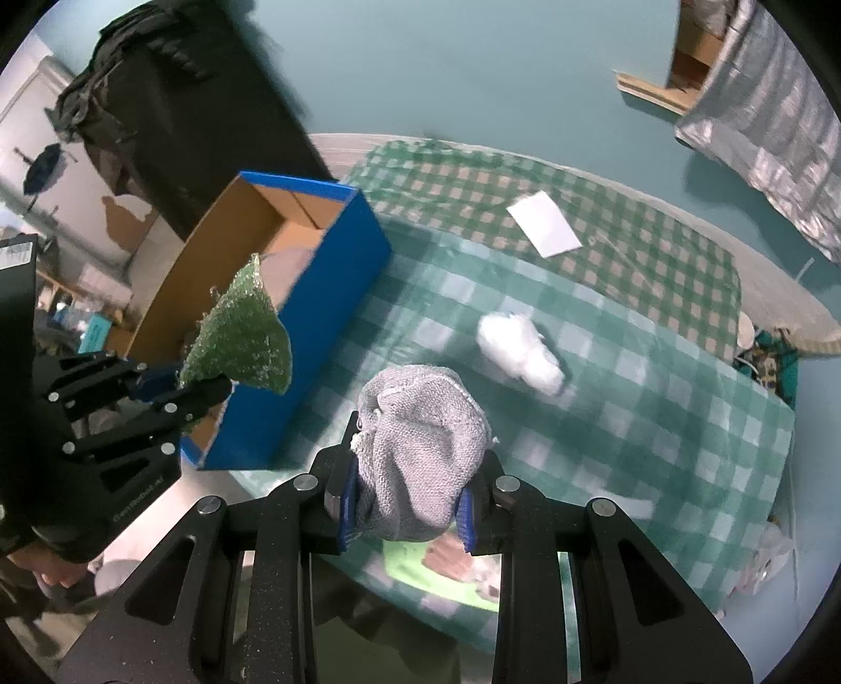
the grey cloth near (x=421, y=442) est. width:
3.8 centimeters.
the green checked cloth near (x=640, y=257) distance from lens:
63.6 centimeters.
